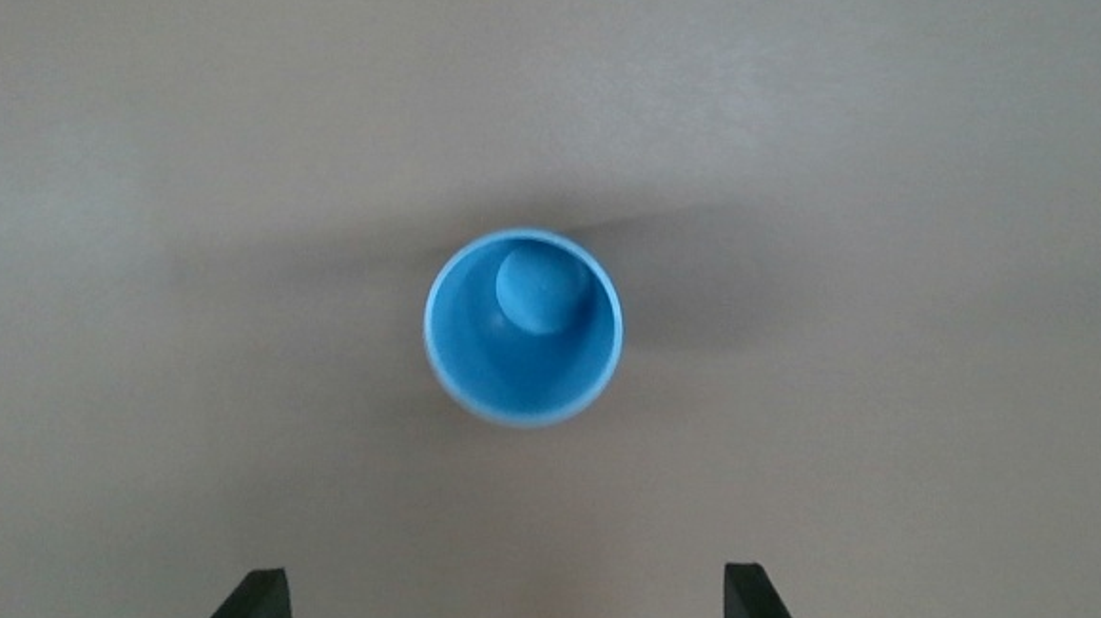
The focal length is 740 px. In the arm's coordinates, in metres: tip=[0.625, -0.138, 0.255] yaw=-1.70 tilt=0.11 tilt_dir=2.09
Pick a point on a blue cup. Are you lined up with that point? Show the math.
Blue cup: at (523, 318)
Going straight down, the gripper lands at: (568, 350)
Gap right in the picture ≈ -0.027 m
Gap up in the picture ≈ 0.009 m
Picture right, in the arm's axes = (cos(yaw), sin(yaw)) = (cos(-1.70), sin(-1.70)) = (-0.129, -0.992)
Picture up, in the arm's axes = (-sin(yaw), cos(yaw)) = (0.992, -0.129)
Move = gap right × picture right + gap up × picture up = -0.027 × (-0.129, -0.992) + 0.009 × (0.992, -0.129) = (0.012, 0.026) m
Target = tip + move = (0.625, -0.138) + (0.012, 0.026) = (0.637, -0.112) m
Length of the move = √(0.012² + 0.026²) = 0.029 m
Lined up (within 0.02 m)? 0.029 ≥ 0.02, so no
